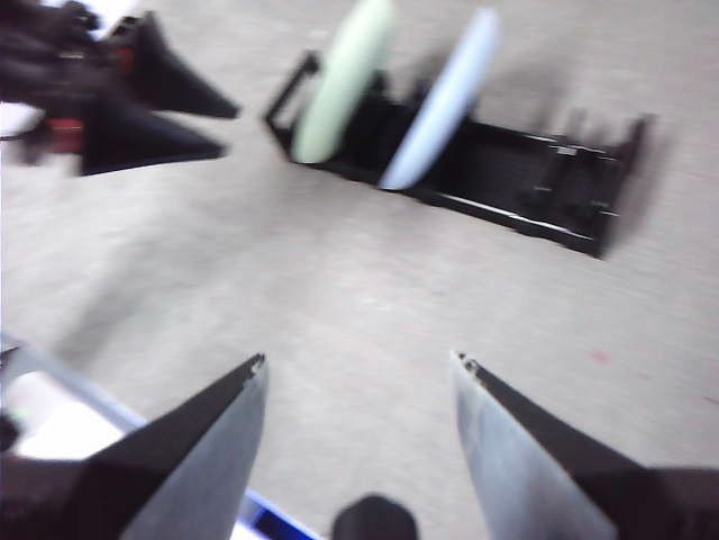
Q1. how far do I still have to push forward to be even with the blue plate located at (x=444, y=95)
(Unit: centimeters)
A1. 32.9

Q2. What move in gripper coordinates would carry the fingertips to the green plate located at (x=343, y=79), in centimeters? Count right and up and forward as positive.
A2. -2.2, 6.6, 38.7

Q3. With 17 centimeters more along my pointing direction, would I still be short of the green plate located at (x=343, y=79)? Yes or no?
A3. yes

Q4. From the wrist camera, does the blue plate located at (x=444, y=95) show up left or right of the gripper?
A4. right

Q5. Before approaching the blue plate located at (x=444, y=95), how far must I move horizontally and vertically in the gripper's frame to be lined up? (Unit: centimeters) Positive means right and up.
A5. 6.4, 5.4

